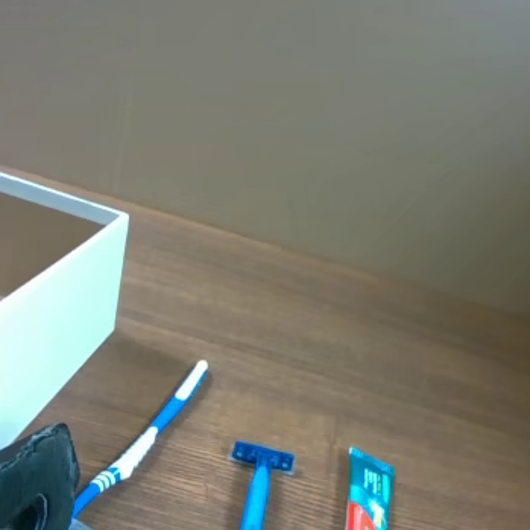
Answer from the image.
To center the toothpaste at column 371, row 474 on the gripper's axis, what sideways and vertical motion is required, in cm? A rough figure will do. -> 3 cm right, 19 cm down
